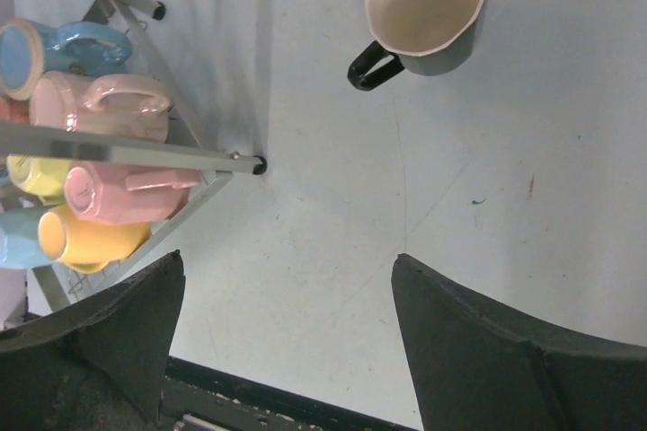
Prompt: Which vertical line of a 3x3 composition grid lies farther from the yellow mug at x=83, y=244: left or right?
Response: right

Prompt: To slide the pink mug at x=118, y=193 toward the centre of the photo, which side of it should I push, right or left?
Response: left

